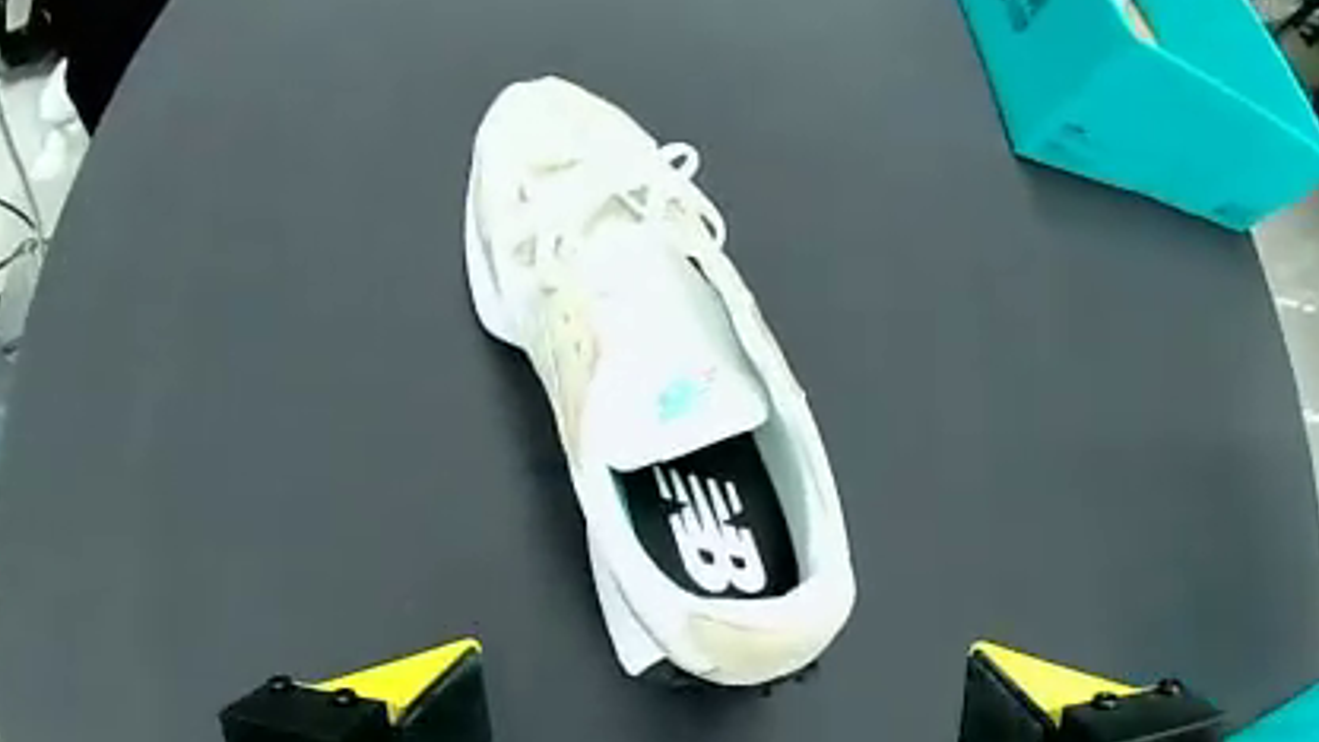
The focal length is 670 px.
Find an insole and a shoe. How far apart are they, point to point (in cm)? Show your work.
Insole: at (708, 521), depth ≈ 22.4 cm
Shoe: at (604, 274), depth ≈ 22.8 cm
Difference across the image ≈ 9.3 cm
Depth difference = 22.8 - 22.4 = 0.4 cm
Straight-line distance = √(difference across the image² + depth difference²) = √(9.3² + 0.4²) = 9.3 cm
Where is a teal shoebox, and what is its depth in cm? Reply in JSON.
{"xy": [1196, 122], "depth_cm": 35.1}
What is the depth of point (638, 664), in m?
0.262
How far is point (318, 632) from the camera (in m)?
0.245
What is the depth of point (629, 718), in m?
0.268
